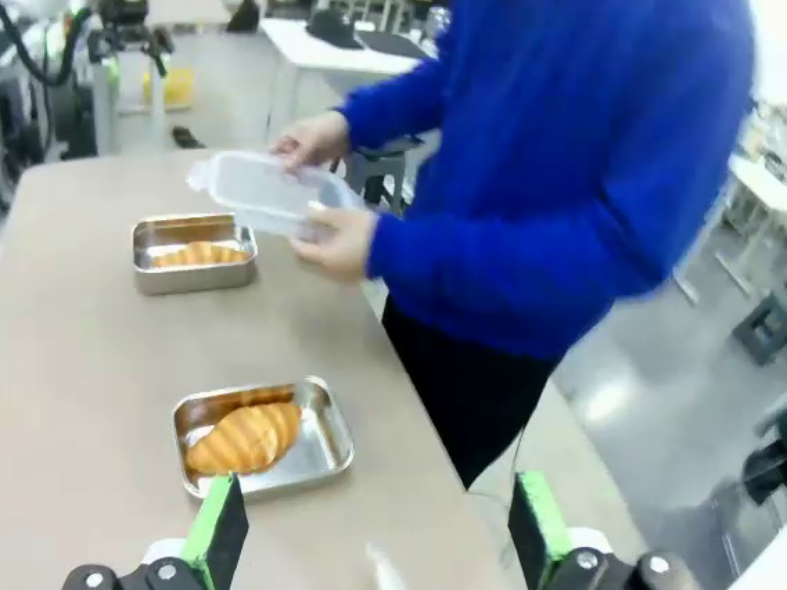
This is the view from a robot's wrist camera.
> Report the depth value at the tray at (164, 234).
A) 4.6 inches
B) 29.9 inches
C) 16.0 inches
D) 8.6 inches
B
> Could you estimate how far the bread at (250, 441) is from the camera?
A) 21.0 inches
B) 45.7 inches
A
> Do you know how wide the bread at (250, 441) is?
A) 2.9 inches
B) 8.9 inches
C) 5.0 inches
A
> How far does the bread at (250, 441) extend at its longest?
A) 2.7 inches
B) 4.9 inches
B
